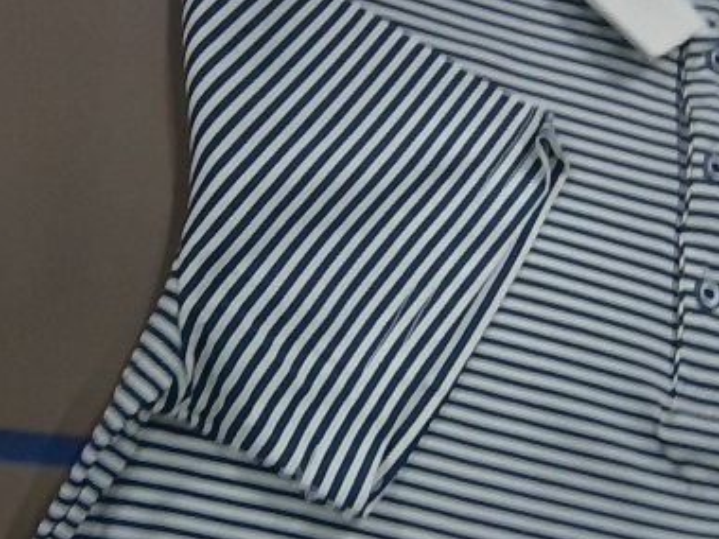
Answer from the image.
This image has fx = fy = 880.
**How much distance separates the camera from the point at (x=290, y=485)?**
Somewhere near 28.0 centimeters.

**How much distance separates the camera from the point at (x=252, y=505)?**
Somewhere near 27.7 centimeters.

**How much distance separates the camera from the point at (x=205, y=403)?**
Somewhere near 27.8 centimeters.

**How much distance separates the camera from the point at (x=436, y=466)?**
Somewhere near 29.2 centimeters.

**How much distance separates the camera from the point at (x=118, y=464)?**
Somewhere near 27.0 centimeters.

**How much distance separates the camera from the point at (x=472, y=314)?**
Somewhere near 30.7 centimeters.

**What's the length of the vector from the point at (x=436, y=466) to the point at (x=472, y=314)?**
~5.4 centimeters

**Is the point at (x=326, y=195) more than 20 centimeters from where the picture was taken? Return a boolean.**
true

